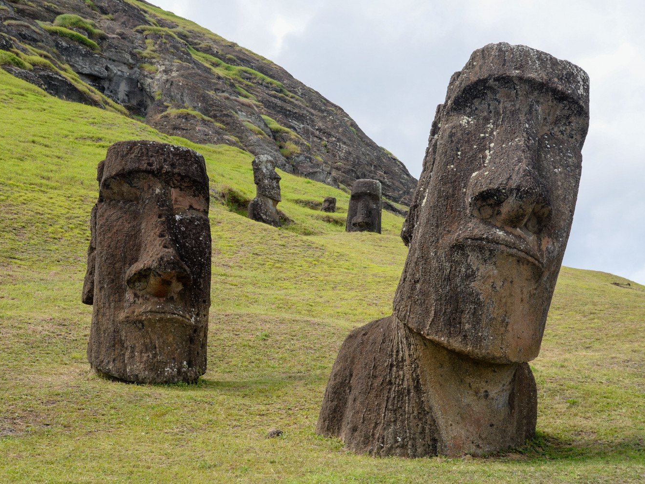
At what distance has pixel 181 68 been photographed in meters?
58.6

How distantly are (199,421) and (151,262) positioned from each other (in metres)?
2.35

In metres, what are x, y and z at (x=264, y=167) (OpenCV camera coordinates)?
(-2.43, -3.13, 28.99)

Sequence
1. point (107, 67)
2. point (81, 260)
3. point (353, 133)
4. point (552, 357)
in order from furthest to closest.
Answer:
point (353, 133)
point (107, 67)
point (81, 260)
point (552, 357)

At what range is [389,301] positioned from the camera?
1774 centimetres

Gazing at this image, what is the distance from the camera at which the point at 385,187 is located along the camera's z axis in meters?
68.1

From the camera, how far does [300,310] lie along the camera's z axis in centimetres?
1596

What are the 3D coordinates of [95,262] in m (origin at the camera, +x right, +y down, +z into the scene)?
(-3.29, 0.30, 10.07)

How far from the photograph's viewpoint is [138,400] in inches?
320

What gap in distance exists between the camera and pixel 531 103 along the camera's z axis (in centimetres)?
609

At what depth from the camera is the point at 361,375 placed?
6.66 m

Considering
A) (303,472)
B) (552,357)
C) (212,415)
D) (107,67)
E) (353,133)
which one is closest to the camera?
(303,472)

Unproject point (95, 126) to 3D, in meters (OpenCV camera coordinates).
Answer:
(-11.03, -5.62, 33.67)

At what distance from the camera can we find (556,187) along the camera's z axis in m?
6.01

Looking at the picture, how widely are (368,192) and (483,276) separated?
26.6 m

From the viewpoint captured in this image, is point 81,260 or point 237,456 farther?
point 81,260

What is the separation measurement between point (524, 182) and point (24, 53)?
4388 centimetres

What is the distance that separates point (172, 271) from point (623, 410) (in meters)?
5.77

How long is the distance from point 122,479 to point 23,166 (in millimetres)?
21283

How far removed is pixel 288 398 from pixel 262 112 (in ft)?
190

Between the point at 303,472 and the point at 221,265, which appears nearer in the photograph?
the point at 303,472

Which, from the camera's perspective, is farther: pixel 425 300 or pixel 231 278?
pixel 231 278

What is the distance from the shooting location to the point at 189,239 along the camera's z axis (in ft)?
31.3
